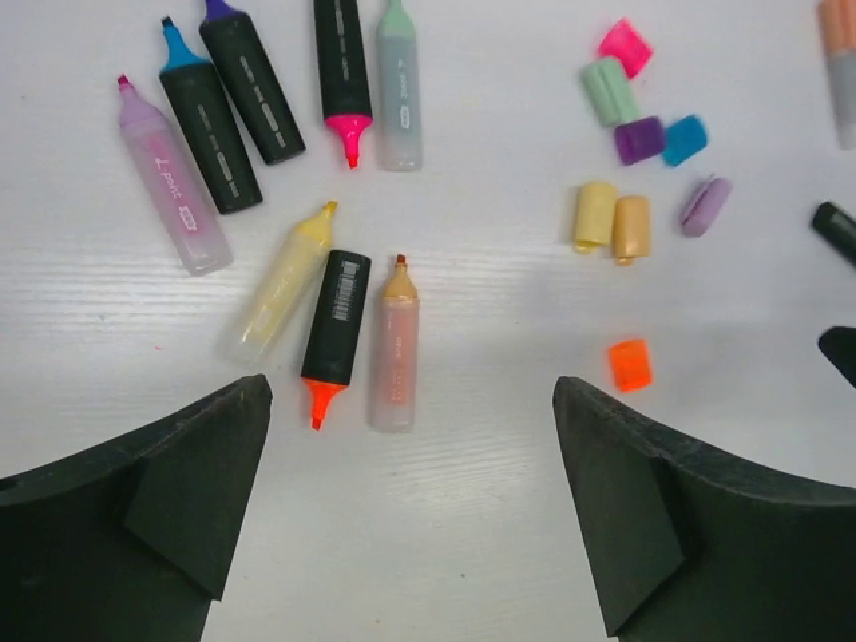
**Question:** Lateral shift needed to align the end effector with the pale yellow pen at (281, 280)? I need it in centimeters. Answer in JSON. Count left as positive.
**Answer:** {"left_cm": 7}

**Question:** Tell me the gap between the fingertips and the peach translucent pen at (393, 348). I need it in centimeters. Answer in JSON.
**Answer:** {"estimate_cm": 15}

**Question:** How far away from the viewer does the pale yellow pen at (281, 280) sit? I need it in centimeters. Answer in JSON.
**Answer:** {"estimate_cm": 28}

